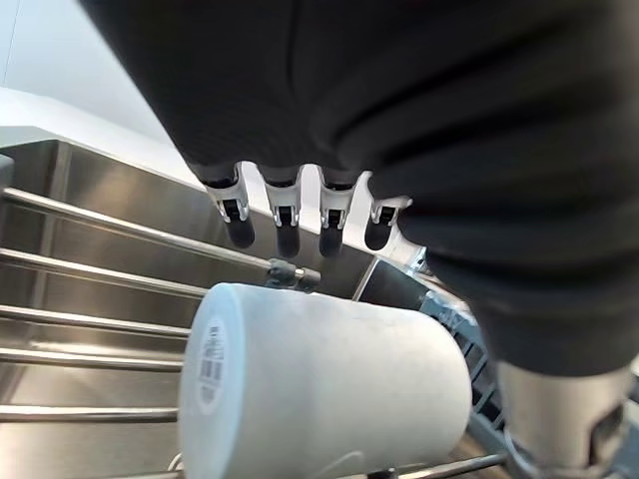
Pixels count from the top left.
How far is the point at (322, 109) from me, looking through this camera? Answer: 6.2 cm
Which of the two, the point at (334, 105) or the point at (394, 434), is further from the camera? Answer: the point at (394, 434)
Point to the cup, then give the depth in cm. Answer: (328, 390), 10.2 cm
